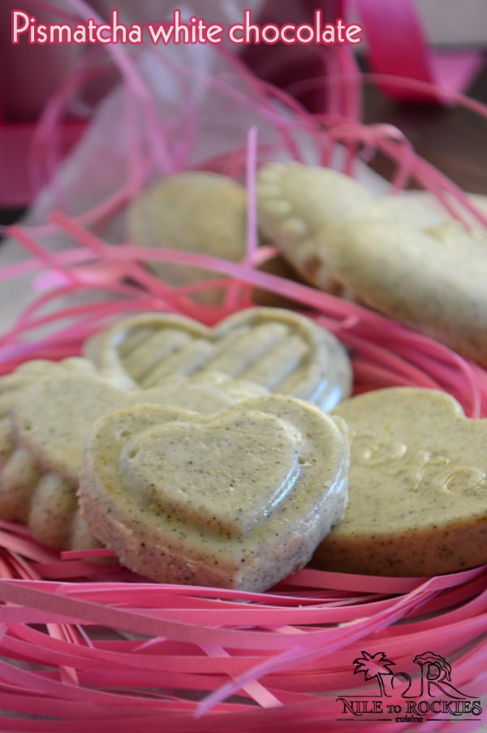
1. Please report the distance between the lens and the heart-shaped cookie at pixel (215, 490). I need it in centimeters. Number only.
19.5
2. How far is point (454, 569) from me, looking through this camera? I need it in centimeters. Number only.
20.2
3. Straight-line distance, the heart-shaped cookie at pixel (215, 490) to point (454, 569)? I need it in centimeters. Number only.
4.0
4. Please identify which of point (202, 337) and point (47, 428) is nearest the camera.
point (47, 428)
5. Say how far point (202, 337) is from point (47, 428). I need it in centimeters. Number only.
4.8
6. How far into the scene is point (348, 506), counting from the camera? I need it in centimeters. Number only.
20.8
